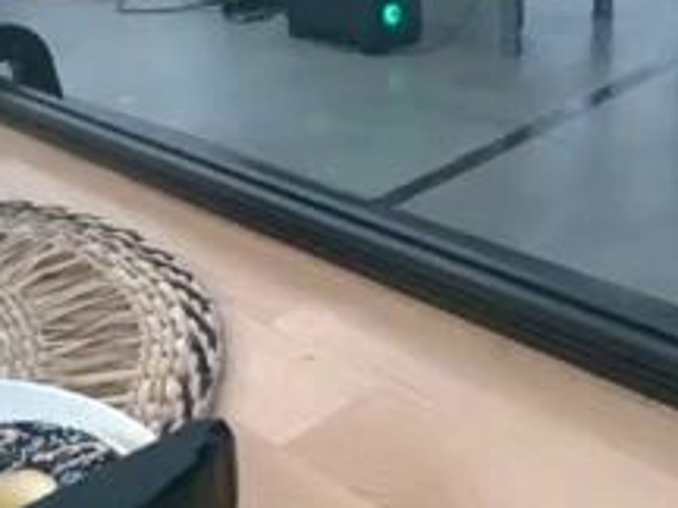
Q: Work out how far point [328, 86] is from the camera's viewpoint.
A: It's roughly 3295mm from the lens.
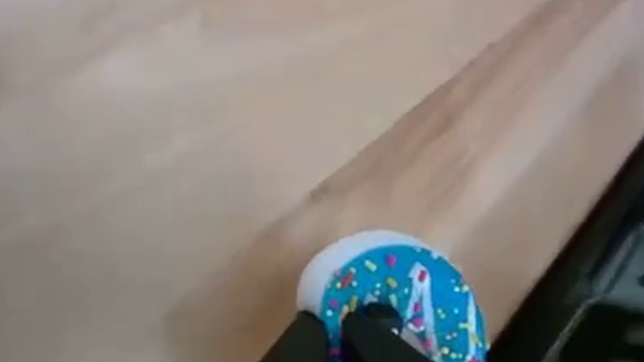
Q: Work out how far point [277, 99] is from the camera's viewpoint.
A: It's roughly 116mm from the lens.
